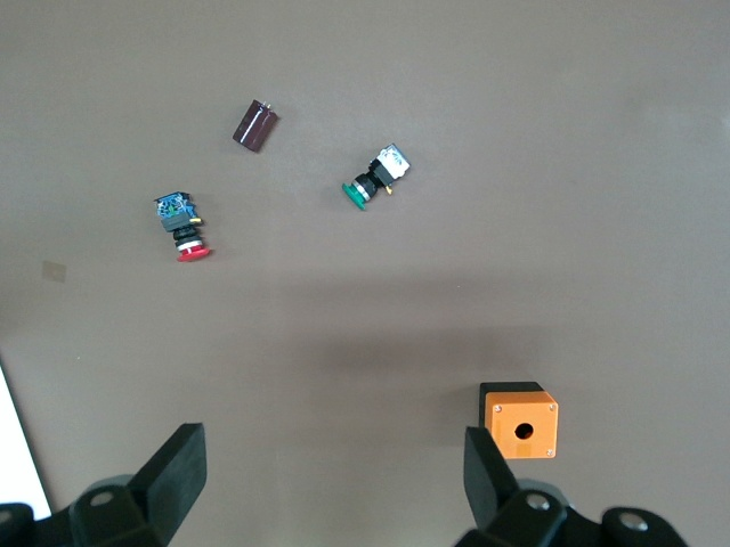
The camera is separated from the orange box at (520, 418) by 513 millimetres.
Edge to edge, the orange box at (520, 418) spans 84 millimetres.
